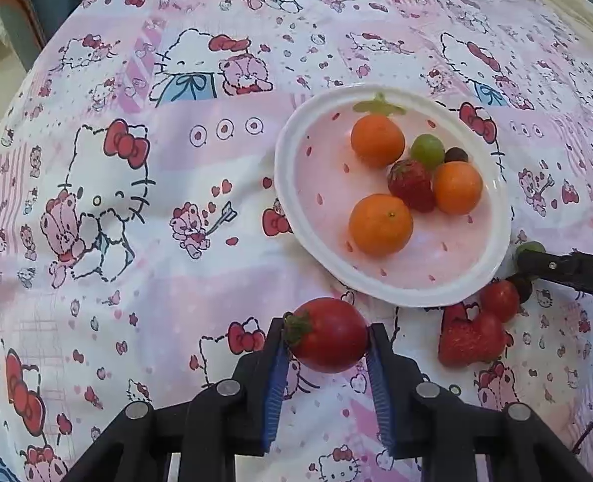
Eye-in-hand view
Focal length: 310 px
Along the optical axis, the spot at pixel (362, 211) is offset behind the spot at pixel (373, 456) by 6 cm.
Of the spot at pixel (99, 452) and the spot at pixel (516, 367), the one in front from the camera's view is the spot at pixel (99, 452).
The estimated depth of the spot at pixel (300, 14) from the camera is 31 cm.
The depth of the spot at pixel (572, 109) is 29 cm.
